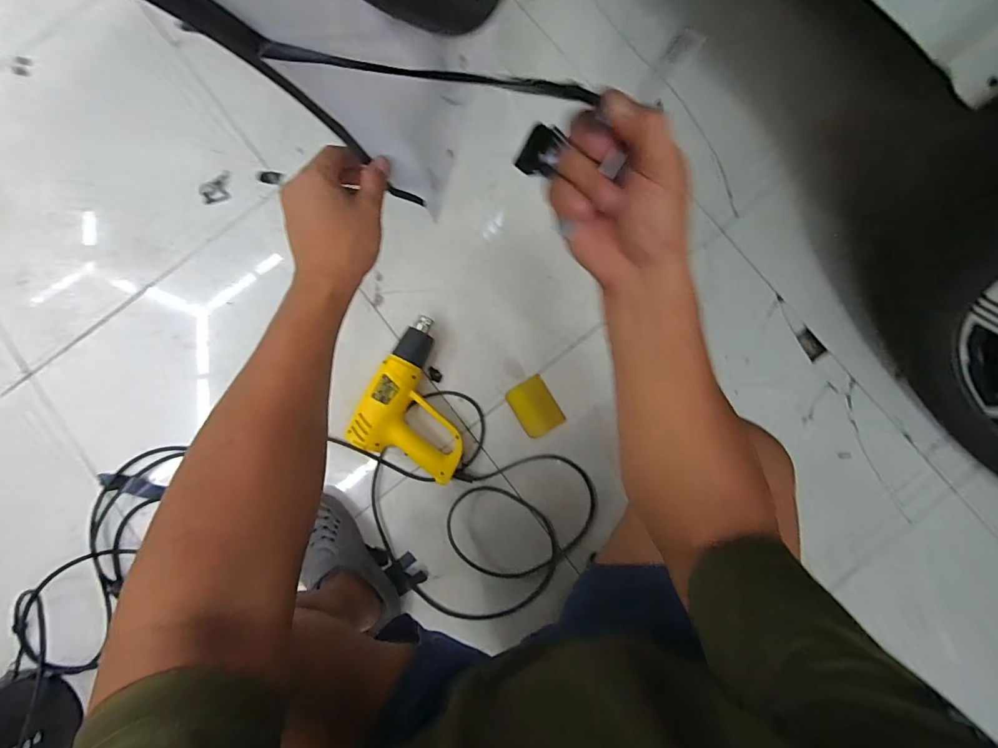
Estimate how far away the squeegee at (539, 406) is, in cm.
78.8
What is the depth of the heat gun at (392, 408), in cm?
76.7
